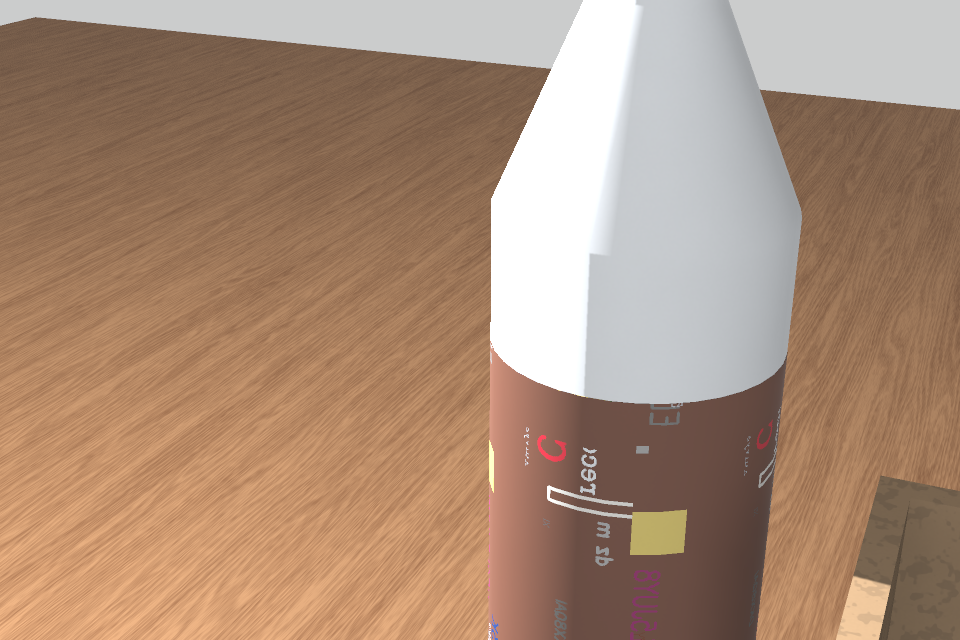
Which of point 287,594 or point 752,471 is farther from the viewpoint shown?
point 287,594

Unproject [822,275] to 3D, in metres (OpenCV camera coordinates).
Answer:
(0.808, -0.105, 3.014)

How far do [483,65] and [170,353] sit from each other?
2.751m

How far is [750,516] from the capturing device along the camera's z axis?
322mm

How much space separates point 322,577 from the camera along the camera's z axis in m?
1.899

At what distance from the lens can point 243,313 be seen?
2.798 metres

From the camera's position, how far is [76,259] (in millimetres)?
3095

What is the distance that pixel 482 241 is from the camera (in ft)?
10.560

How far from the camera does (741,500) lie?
1.038 feet

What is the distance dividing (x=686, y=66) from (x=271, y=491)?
191.1 centimetres

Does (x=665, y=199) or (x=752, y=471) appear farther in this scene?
(x=752, y=471)

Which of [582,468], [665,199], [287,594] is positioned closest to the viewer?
[665,199]

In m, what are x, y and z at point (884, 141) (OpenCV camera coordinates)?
(1.289, -0.569, 4.071)

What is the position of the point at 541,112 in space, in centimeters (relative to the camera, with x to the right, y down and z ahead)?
(1.4, -4.9, 29.9)

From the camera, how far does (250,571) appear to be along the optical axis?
191.2 cm

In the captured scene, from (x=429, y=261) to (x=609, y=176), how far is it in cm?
281.3

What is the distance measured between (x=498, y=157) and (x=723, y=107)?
3.638 metres

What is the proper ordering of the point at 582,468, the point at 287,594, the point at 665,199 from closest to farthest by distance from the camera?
the point at 665,199
the point at 582,468
the point at 287,594

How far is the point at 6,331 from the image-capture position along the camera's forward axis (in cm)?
270.7

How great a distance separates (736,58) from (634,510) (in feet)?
0.356

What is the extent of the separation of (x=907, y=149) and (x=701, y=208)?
3.956 metres

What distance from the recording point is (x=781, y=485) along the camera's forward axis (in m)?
2.143

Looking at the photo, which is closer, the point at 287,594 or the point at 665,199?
the point at 665,199
